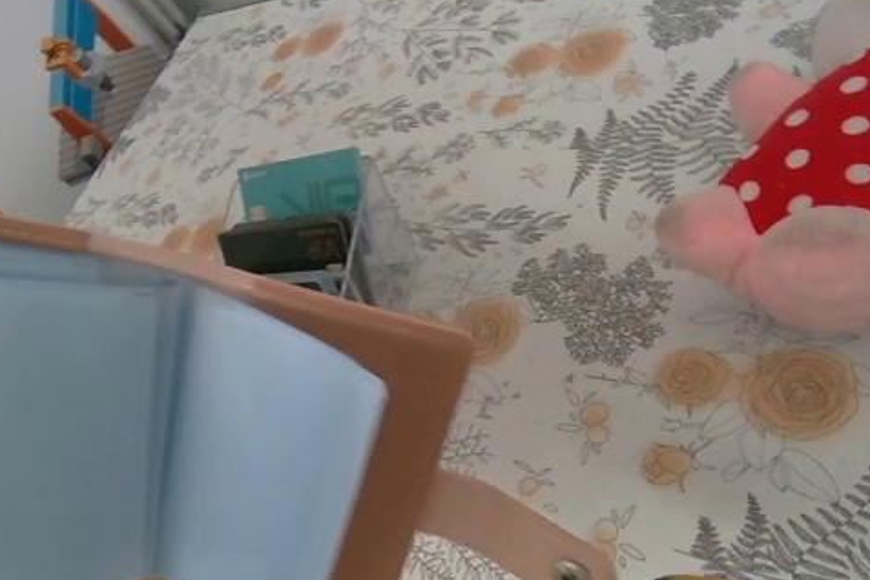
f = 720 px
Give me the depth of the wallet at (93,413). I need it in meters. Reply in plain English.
Its depth is about 0.177 metres.

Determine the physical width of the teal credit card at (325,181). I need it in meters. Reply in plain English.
Probably around 0.031 metres.

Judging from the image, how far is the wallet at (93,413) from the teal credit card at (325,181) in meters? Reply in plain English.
That's roughly 0.239 metres.

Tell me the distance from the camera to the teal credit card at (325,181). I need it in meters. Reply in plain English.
Somewhere near 0.389 metres.

